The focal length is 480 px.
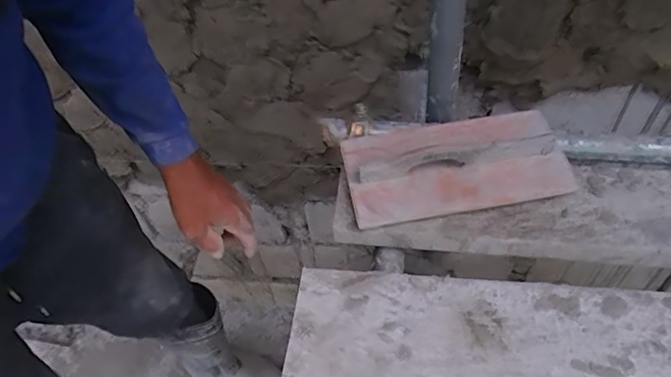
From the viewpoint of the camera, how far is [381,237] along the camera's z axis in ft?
2.23

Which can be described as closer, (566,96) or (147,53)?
(147,53)

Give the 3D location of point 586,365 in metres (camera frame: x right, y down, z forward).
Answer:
(0.282, 0.198, 0.539)

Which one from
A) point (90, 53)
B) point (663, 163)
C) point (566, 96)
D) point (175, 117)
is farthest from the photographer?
point (566, 96)

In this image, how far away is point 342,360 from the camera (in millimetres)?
564

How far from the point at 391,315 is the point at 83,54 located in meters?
0.44

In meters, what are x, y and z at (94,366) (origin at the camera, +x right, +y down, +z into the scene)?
(-0.551, 0.407, 1.130)

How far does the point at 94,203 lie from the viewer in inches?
23.46

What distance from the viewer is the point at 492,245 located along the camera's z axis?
654mm

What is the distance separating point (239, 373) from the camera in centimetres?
108.0

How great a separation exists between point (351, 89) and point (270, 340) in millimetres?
625

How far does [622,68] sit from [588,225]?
1.217ft

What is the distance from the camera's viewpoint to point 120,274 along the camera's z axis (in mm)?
665

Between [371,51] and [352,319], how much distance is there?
0.49 meters

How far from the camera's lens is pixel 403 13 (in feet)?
2.63

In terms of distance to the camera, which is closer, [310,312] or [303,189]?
[310,312]

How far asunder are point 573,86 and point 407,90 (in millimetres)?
303

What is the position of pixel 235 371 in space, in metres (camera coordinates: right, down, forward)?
(-0.211, 0.385, 1.035)

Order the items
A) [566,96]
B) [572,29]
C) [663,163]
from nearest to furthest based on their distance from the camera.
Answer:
[663,163]
[572,29]
[566,96]

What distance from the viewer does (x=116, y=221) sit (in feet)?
2.08

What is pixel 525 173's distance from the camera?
67.3 cm

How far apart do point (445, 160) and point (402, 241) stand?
130mm

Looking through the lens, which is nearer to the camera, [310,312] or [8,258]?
[8,258]
